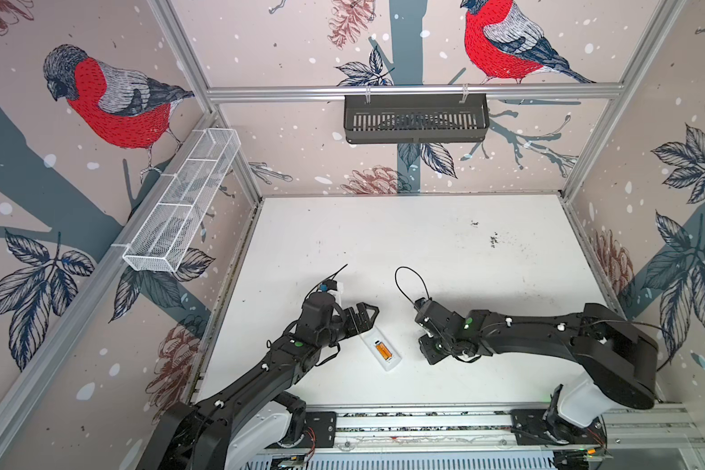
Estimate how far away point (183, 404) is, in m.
0.447
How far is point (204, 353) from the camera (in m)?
0.922
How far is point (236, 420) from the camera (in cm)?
46.7
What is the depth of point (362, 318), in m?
0.774
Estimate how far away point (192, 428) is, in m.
0.453
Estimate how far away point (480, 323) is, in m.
0.622
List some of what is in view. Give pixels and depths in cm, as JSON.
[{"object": "white wire mesh basket", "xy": [160, 240], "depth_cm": 72.4}]
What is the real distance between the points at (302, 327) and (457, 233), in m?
0.636
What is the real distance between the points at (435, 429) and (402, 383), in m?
0.127
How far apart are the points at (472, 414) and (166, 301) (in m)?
0.803
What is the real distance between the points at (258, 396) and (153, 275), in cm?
46.5
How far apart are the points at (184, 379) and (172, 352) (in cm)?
10.0
